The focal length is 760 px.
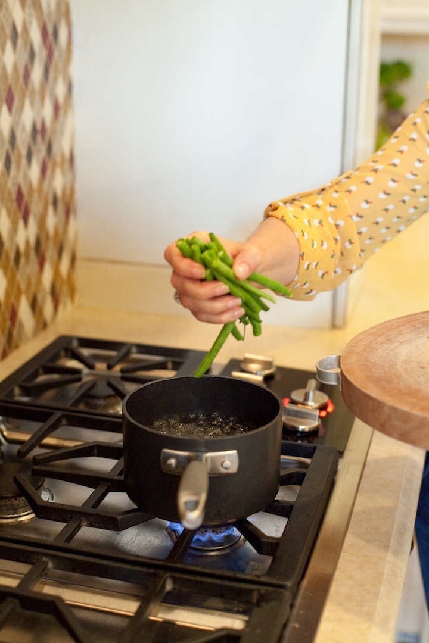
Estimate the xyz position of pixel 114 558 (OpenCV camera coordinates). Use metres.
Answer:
(-0.09, 0.21, 0.66)

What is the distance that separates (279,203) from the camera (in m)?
1.01

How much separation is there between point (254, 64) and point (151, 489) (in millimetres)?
834

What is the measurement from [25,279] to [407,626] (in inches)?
39.1

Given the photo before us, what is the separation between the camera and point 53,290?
134 centimetres

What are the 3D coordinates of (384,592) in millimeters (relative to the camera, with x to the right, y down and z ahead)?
(150, 238, 667)

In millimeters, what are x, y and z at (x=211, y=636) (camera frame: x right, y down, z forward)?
(-2, 238, 573)

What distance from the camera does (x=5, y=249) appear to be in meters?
1.14

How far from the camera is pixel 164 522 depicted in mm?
767

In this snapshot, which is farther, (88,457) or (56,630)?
(88,457)

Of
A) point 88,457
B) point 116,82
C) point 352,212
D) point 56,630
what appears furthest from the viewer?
point 116,82

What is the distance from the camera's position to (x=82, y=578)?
0.68 m

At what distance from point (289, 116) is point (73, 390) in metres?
0.59

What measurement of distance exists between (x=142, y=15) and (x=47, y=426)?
752 millimetres

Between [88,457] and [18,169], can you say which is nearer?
[88,457]

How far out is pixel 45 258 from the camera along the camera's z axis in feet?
4.25

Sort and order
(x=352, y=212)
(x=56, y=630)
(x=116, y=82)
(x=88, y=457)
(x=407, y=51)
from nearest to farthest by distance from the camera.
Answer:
(x=56, y=630) < (x=88, y=457) < (x=352, y=212) < (x=116, y=82) < (x=407, y=51)

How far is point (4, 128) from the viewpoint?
1109 millimetres

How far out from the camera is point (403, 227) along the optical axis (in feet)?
3.67

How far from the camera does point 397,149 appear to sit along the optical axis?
3.58ft

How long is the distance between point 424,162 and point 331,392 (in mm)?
353

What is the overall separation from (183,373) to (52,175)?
467 mm

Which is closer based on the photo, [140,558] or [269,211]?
[140,558]
